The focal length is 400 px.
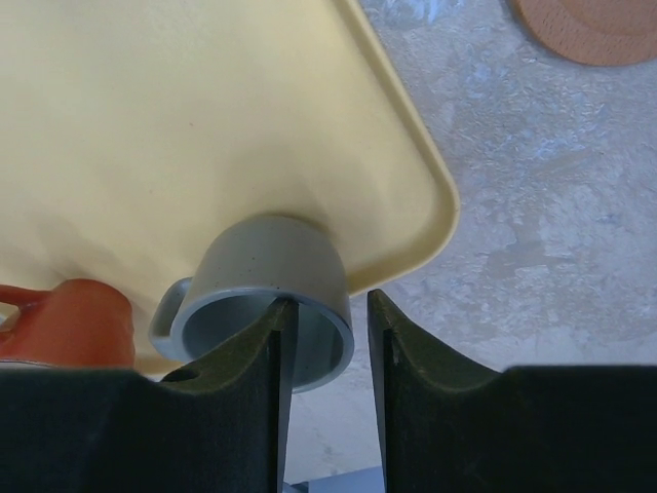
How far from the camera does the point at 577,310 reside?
0.744 ft

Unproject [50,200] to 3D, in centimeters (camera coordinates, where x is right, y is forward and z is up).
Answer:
(-12.1, 16.9, 2.2)

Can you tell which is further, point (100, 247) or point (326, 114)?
point (100, 247)

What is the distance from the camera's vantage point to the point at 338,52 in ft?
0.428

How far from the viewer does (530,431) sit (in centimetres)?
3.1

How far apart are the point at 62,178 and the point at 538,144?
0.190 m

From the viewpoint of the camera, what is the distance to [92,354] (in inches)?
6.73

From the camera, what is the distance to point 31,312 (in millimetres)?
171

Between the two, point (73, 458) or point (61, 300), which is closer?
point (73, 458)

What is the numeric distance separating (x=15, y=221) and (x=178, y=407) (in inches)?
7.30

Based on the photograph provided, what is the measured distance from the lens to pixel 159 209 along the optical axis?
17.2 centimetres

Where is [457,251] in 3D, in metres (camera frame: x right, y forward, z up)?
(0.059, 0.195, 0.000)

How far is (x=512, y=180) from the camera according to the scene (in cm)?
16.7

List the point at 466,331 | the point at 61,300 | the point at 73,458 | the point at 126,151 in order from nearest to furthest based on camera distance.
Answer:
the point at 73,458 < the point at 126,151 < the point at 61,300 < the point at 466,331

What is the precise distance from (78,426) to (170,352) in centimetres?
14.3

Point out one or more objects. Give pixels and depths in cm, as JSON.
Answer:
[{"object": "grey cup", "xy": [268, 262], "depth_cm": 14.1}, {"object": "yellow tray", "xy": [155, 123], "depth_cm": 14.6}]

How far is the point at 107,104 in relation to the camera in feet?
0.462

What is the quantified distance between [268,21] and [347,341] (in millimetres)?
110
